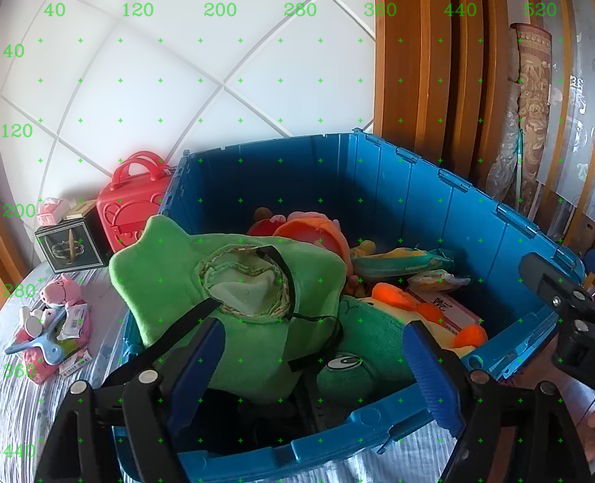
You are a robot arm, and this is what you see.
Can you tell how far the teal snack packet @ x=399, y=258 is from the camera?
around 31.5 cm
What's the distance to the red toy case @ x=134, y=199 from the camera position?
around 59.2 cm
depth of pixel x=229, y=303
around 19.4 cm
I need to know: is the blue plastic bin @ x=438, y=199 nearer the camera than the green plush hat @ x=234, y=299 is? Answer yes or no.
no
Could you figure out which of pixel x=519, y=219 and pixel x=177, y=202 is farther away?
pixel x=177, y=202
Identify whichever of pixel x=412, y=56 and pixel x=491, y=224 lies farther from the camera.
pixel x=412, y=56
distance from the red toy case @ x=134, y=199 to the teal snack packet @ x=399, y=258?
around 62.7 cm
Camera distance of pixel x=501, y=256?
around 26.1 cm
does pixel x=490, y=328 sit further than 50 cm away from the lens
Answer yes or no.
no
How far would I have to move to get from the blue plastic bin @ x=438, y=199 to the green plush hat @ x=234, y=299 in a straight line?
around 32.7 cm
